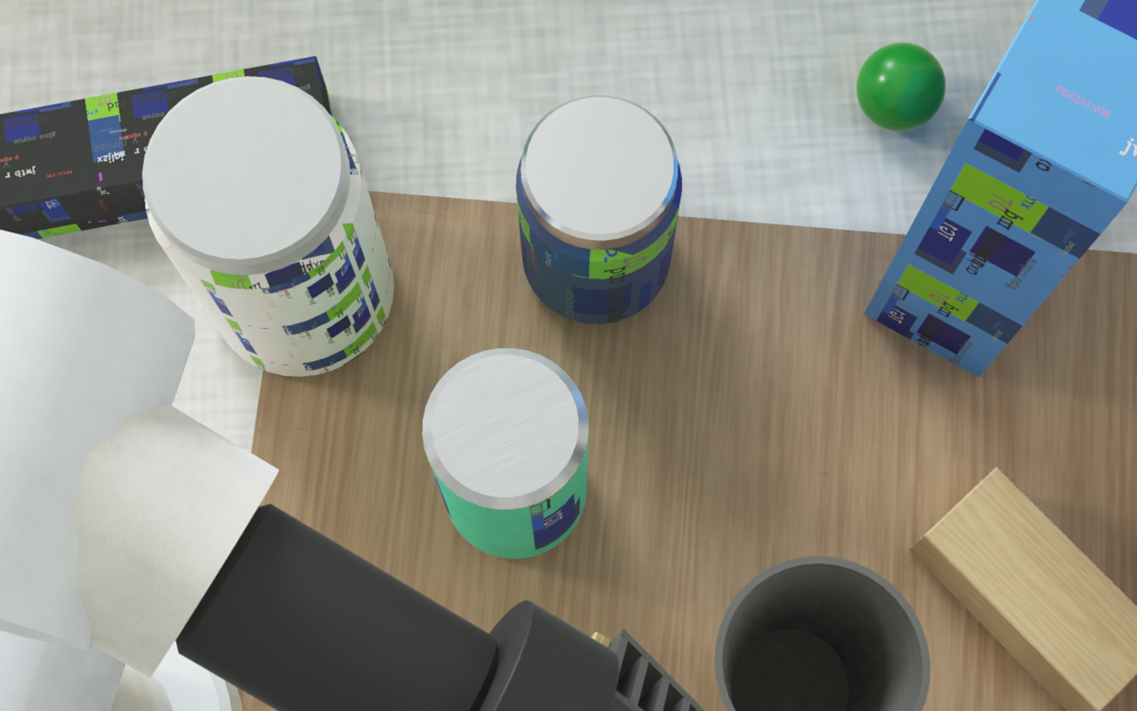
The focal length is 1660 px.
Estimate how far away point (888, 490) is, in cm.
77.0
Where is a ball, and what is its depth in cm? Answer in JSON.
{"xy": [901, 86], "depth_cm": 78.5}
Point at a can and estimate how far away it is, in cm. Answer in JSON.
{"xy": [509, 451], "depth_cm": 65.1}
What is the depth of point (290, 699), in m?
0.44
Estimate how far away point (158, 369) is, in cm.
44.4
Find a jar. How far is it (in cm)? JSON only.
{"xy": [270, 224], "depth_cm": 64.7}
